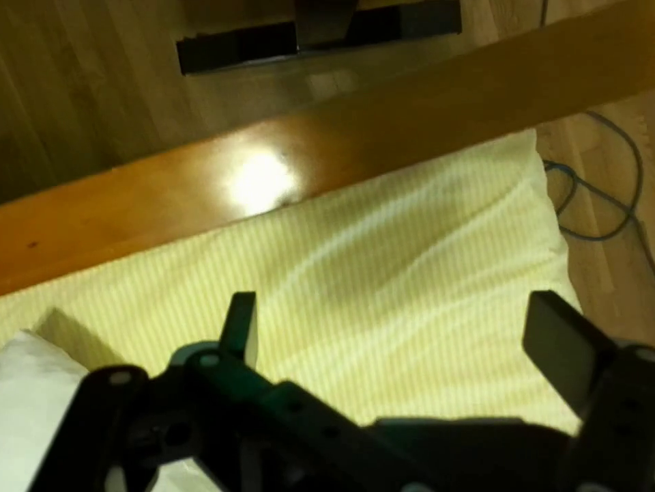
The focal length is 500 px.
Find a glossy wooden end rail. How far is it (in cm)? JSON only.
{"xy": [611, 53], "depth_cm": 34.0}
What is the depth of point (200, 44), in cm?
111.4
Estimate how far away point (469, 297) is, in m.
0.459
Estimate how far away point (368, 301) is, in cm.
45.8
